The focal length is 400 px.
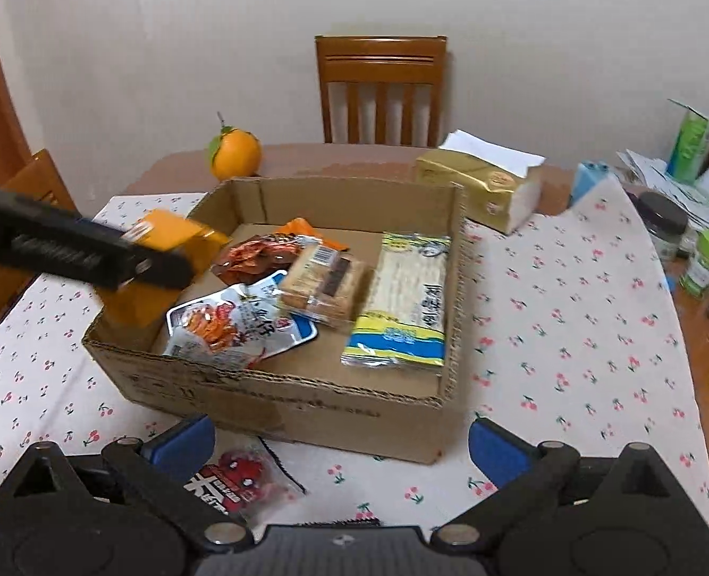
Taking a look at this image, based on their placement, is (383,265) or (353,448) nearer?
(353,448)

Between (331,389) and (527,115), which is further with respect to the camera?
(527,115)

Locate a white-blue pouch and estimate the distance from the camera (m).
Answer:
(235, 324), 0.306 m

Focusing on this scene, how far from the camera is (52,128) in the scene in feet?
4.474

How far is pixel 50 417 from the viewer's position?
26.8cm

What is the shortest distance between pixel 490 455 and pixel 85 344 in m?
0.262

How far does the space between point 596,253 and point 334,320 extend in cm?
31.8

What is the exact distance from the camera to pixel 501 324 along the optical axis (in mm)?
329

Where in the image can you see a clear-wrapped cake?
(325, 282)

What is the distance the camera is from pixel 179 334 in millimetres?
302

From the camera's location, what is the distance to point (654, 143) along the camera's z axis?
1.003m

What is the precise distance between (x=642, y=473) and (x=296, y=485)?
0.216 metres

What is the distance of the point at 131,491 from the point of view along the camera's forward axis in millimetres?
65

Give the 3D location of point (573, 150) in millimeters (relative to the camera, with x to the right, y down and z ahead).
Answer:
(731, -480, 1129)

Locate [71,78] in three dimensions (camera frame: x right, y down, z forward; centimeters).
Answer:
(-118.4, -93.9, 118.8)

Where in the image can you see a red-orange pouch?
(261, 250)

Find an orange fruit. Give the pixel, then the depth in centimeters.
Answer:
(235, 154), 52.0 centimeters

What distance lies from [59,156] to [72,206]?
1462 mm

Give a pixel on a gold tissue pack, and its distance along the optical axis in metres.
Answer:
[479, 186], 0.413 metres

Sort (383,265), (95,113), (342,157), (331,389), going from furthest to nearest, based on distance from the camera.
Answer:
(95,113), (342,157), (383,265), (331,389)

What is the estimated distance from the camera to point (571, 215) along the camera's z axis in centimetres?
44.2

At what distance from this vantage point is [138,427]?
0.266 m

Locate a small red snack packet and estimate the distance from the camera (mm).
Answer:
[245,481], 219 mm
